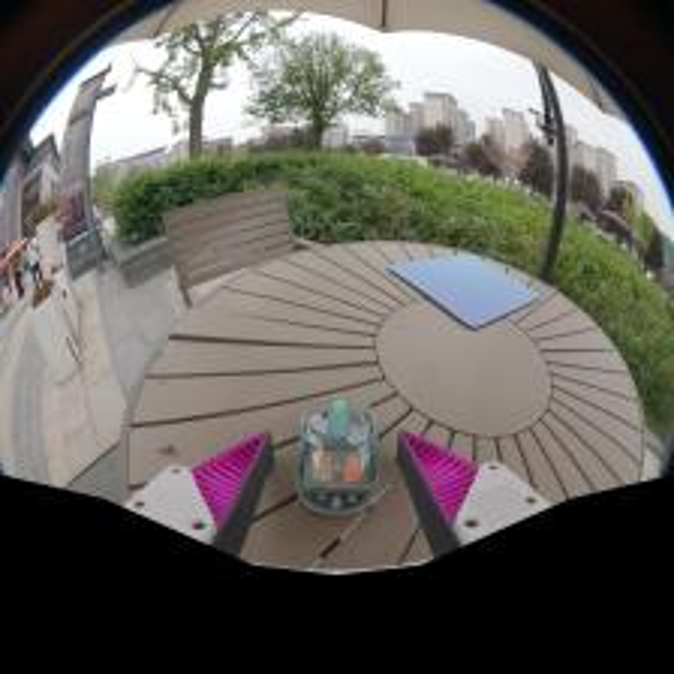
The z-distance from the camera to point x=130, y=341 is 1.468 m.
The estimated depth of point x=458, y=266 from the camera is 0.496 m.
Comparing point x=191, y=525 and point x=398, y=389, the more distant object is point x=398, y=389.
